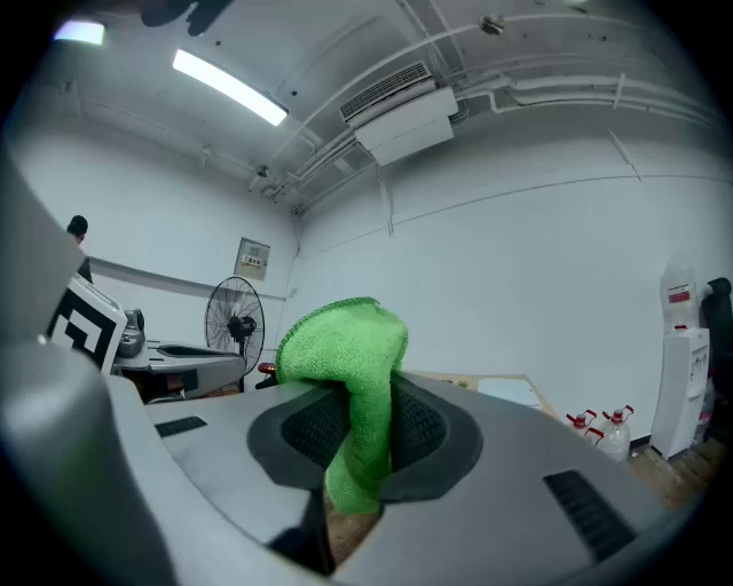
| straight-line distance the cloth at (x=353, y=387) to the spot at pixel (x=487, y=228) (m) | 1.6 |
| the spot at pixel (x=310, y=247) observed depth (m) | 2.7 |
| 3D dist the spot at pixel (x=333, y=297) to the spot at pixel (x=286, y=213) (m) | 1.9 |
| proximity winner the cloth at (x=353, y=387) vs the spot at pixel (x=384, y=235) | cloth at (x=353, y=387) |
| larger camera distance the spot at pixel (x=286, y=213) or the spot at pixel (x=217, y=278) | spot at pixel (x=286, y=213) |
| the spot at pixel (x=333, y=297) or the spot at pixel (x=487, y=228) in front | spot at pixel (x=487, y=228) |
